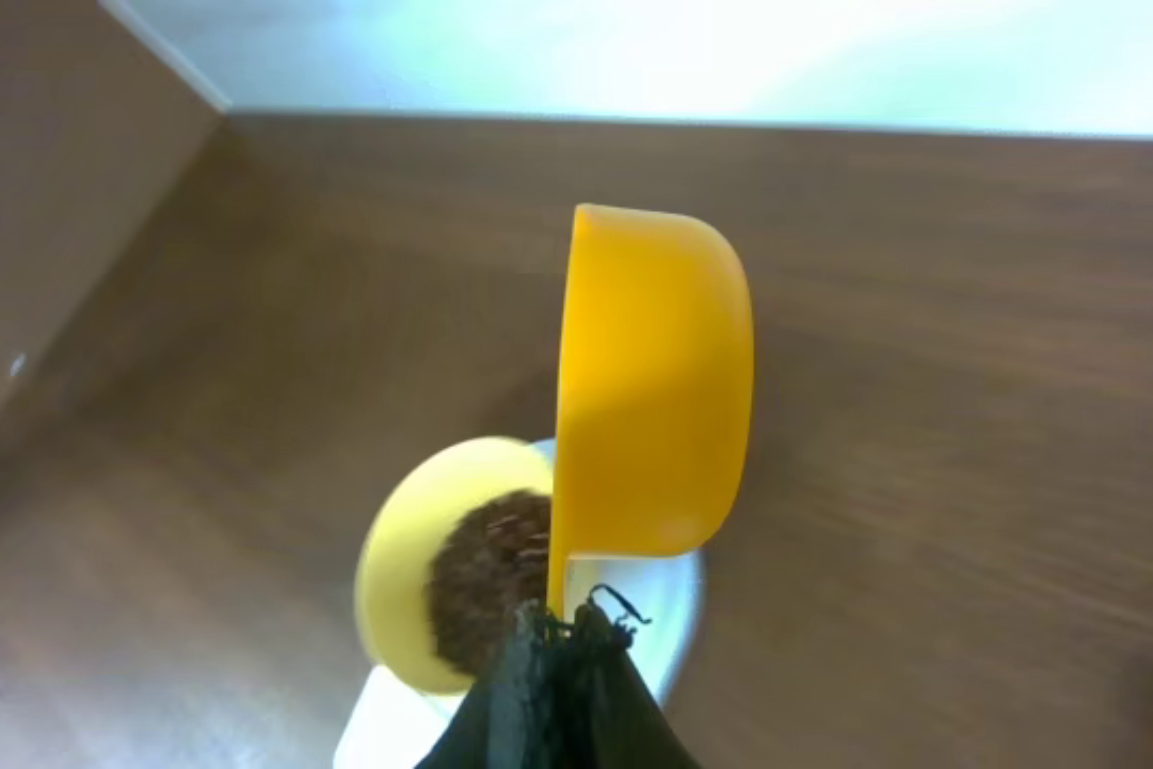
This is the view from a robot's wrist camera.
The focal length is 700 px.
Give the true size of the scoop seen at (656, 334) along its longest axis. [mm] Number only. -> 55
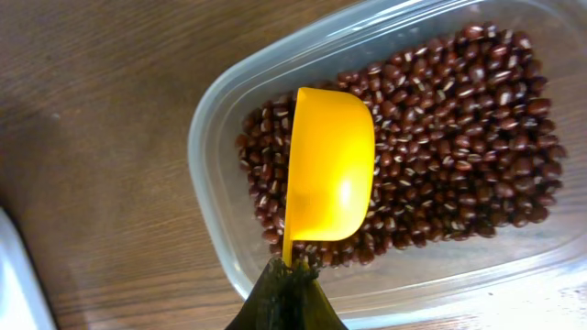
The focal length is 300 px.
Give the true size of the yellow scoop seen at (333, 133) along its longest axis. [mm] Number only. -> 56
